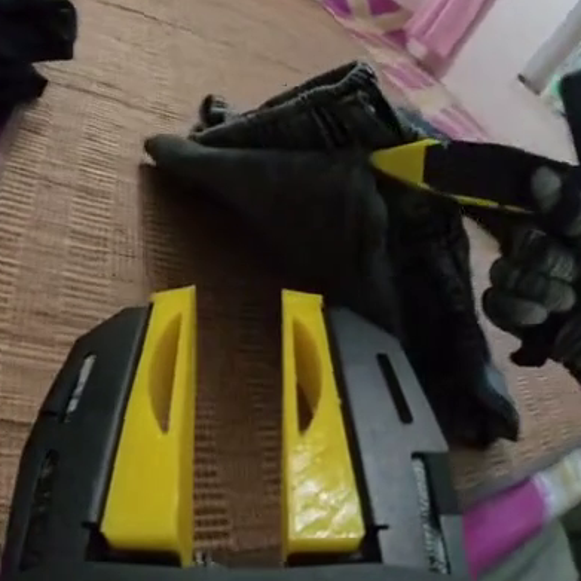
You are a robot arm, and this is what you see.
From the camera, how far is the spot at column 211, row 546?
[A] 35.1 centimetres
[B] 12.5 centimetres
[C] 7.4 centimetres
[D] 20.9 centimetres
D

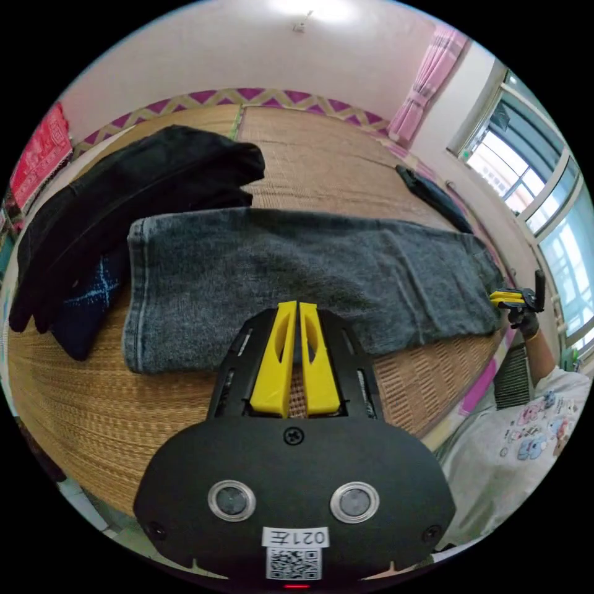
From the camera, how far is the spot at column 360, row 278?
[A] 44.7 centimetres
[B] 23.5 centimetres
B

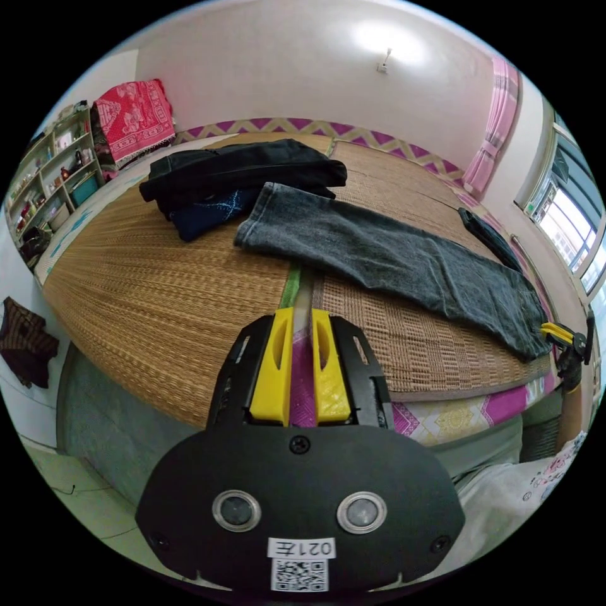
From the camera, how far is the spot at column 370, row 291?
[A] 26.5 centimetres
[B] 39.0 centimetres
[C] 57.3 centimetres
A

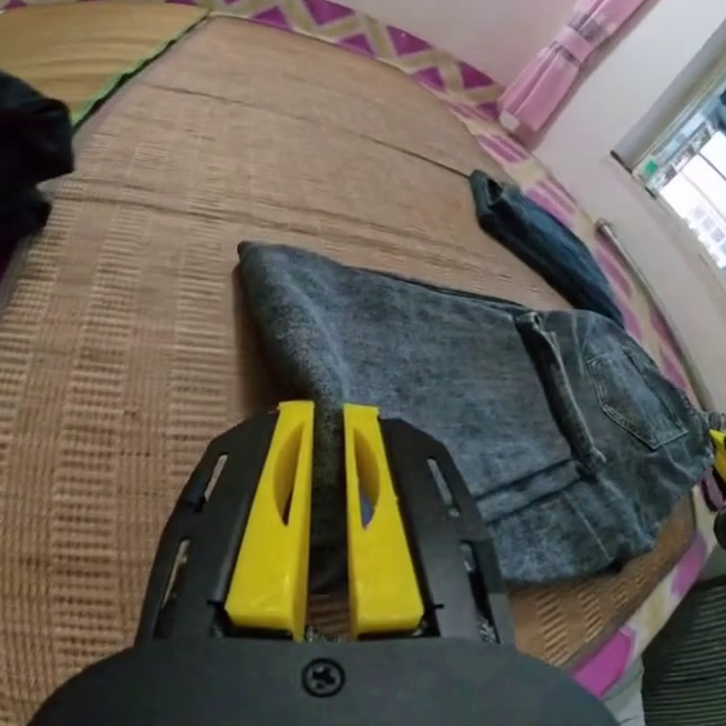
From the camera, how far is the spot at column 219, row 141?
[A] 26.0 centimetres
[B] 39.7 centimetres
B

